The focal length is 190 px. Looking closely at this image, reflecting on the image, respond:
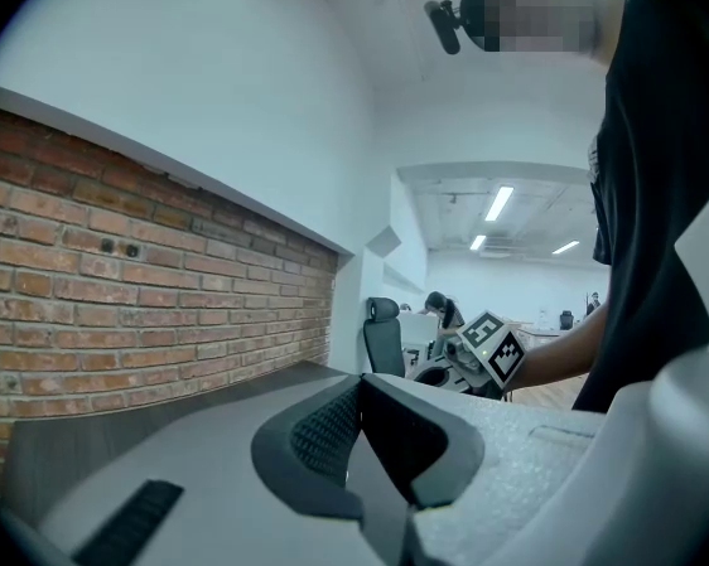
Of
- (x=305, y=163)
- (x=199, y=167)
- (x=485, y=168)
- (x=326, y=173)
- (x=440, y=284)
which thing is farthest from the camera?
(x=440, y=284)

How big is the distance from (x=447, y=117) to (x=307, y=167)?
1290 mm

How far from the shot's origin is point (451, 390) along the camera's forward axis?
22.1cm

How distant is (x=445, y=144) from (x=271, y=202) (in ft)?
4.264

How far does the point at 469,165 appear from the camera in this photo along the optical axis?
42.24 inches

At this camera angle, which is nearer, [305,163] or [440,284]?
[305,163]

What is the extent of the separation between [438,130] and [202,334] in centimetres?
185.4

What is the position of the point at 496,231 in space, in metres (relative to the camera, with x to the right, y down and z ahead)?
(3.615, -1.304, 4.051)

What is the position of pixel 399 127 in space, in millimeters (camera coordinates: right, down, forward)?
(359, -1277, 1268)

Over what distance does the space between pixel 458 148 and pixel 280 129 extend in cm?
119.7

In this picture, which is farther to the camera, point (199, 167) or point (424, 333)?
point (424, 333)

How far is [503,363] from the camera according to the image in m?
0.203

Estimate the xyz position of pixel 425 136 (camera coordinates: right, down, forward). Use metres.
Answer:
(0.536, -1.116, 1.169)

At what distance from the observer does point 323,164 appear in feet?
2.707

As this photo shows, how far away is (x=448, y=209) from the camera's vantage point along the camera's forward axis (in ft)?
11.725

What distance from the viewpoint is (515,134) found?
0.882 metres

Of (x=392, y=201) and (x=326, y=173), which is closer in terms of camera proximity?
(x=326, y=173)

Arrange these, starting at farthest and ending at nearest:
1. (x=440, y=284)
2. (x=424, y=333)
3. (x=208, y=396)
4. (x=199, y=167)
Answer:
1. (x=440, y=284)
2. (x=424, y=333)
3. (x=208, y=396)
4. (x=199, y=167)

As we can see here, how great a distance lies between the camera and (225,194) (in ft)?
1.617

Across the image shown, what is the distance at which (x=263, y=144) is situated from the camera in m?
0.509

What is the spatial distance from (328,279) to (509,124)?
1.768 metres

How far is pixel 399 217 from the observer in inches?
52.64

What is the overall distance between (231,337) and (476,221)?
4823 millimetres
